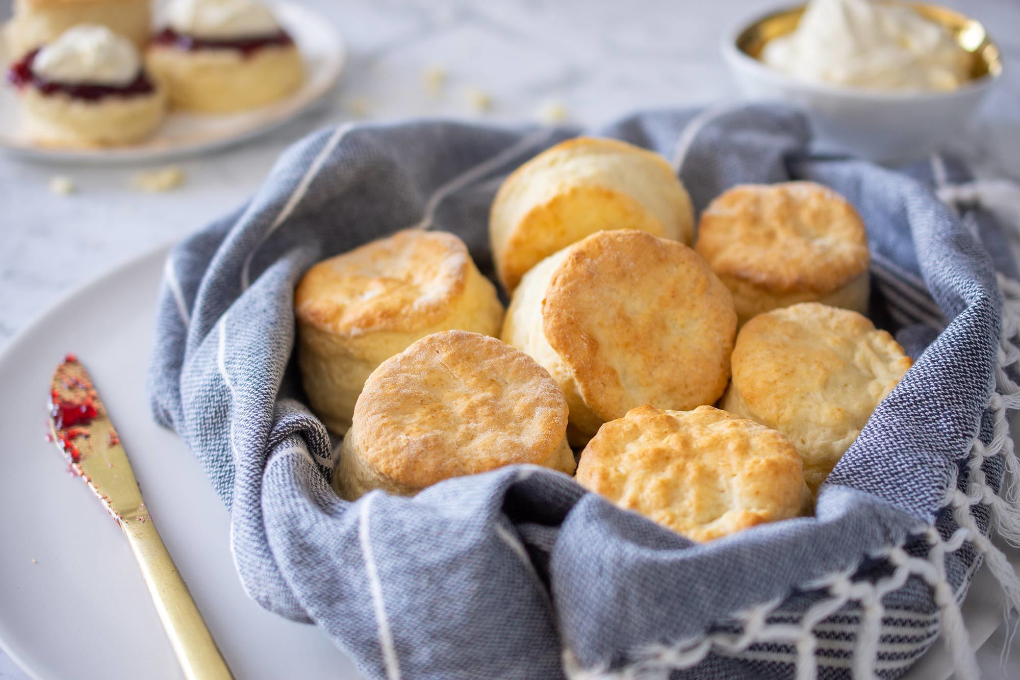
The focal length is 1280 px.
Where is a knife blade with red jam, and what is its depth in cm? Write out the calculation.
Position in the image: (91, 440)
Edges: (58, 367), (129, 515)
Apparent size = √((129 − 58)² + (515 − 367)²) = 164 px
Actual size ≈ 4.9 cm
Depth = focal length × actual size / apparent size = 1280 × 4.9 / 164 = 38.2 cm
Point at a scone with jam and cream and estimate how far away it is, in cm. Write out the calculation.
Position in the image: (87, 90)
Edges: (8, 78), (165, 102)
Apparent size = √((165 − 8)² + (102 − 78)²) = 159 px
Actual size ≈ 7.2 cm
Depth = focal length × actual size / apparent size = 1280 × 7.2 / 159 = 58.0 cm
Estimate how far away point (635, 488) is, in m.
0.319
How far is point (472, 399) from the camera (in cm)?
33.8
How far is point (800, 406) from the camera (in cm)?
34.6
